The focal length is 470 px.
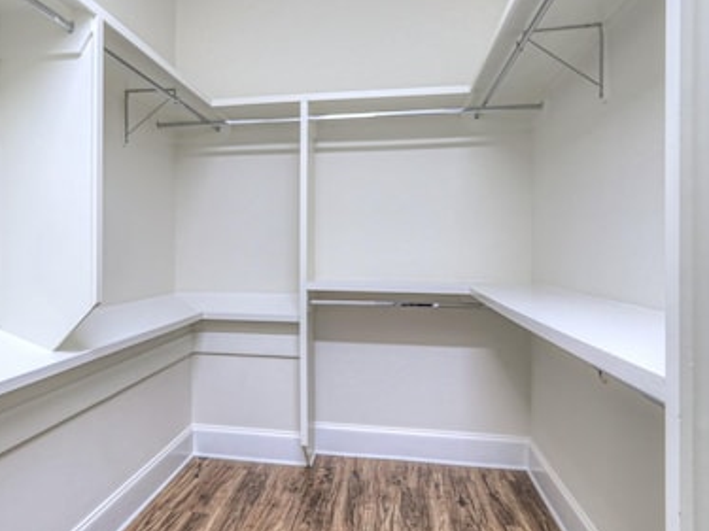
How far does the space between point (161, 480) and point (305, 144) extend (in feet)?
5.82

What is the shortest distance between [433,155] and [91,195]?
1.83 m

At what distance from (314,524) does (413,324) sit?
113 cm

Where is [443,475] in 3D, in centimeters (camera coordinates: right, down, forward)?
(43, 108, 257)

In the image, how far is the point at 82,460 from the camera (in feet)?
5.29

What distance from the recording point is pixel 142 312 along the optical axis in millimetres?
2123

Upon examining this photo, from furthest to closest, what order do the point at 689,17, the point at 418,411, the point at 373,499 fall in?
the point at 418,411 → the point at 373,499 → the point at 689,17

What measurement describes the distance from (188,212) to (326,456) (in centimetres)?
160

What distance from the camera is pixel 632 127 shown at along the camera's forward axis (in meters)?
1.60

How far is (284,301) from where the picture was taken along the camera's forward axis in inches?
103

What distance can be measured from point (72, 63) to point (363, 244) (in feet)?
5.61

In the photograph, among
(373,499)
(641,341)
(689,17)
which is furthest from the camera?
(373,499)

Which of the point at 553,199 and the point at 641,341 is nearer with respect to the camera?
the point at 641,341

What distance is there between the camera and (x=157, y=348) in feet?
7.10

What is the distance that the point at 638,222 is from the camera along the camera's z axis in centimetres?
157

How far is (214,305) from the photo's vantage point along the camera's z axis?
258cm

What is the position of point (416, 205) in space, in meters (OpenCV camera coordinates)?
(0.32, -0.34, 2.66)

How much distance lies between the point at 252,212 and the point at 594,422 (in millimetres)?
1866

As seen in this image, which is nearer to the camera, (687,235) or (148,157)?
(687,235)

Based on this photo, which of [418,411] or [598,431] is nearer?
[598,431]

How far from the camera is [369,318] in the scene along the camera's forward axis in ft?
8.87

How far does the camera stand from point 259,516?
2061 millimetres

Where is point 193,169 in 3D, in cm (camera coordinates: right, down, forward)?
(-96, -57, 265)
